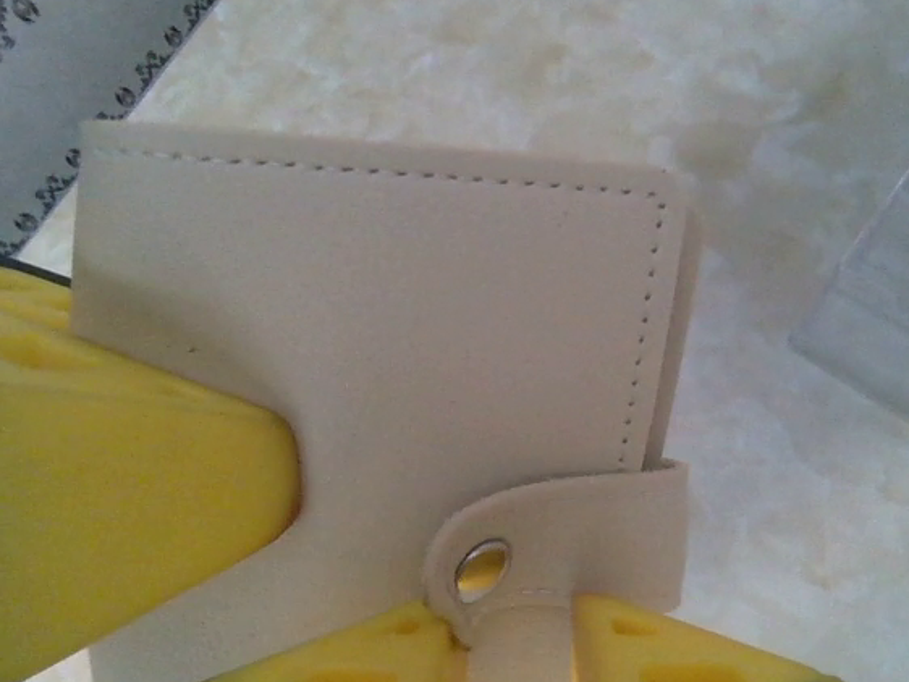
For alignment with the card holder at (x=388, y=298), what lateral step should the arm take, in millimetres? No need to be exact.
Left 15 mm
Do the fingers need to come up or go down in the wrist cam's view to aim at the card holder at (x=388, y=298)?
Up
